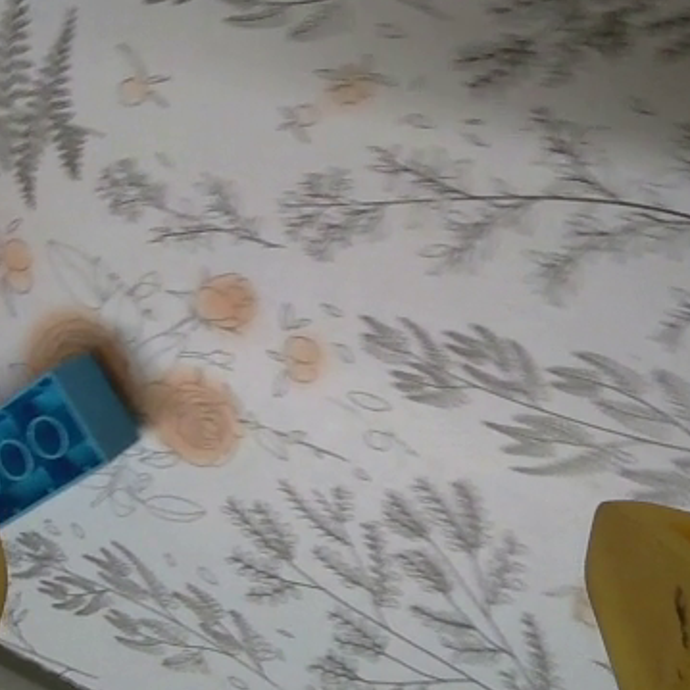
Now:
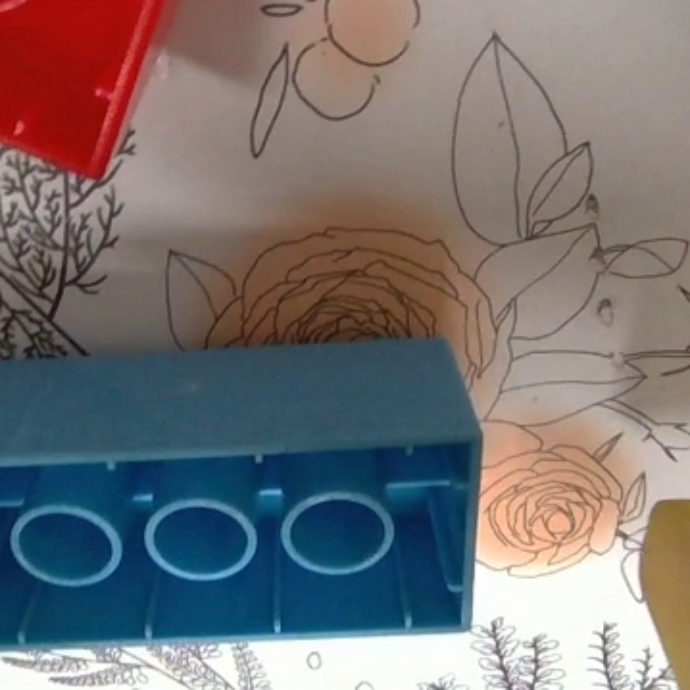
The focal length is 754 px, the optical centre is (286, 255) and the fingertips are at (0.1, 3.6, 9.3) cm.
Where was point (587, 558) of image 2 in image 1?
[237, 442]
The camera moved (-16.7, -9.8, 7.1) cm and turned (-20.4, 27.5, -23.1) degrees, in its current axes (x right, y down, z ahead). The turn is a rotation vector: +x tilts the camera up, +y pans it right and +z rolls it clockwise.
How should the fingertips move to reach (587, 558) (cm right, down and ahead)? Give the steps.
Same point in image 1: (237, 442)
Lens distortion: small
Corrected for the turn = (237, 442) rotated by (20.4, -27.5, 23.1) degrees = (-187, 58)
Disparity in x = -187 - 587 = -774 px
Pixels from centre = -187 - 286 = -473 px
Depth = (focal length * move right - pixels from centre * move ahead) / disparity = (754 * (-16.7) - (-473) * 7.1) / (-774) = (-12591.8 - (-3358.3)) / (-774) = -9233.5 / (-774) = 11.9 cm
Right of the camera = (x - centre x) * depth / focal length = (587 - 286) * 11.9 / 754 = 4.8 cm
Down from the camera = (y - centre y) * depth / focal length = (558 - 255) * 11.9 / 754 = 4.8 cm
From the fingertips = (right, down, depth) - fingertips = (4.8, 4.8, 11.9) - (0.1, 3.6, 9.3) = (4.7, 1.2, 2.6) cm
Would the fingertips close on that exact spot? no
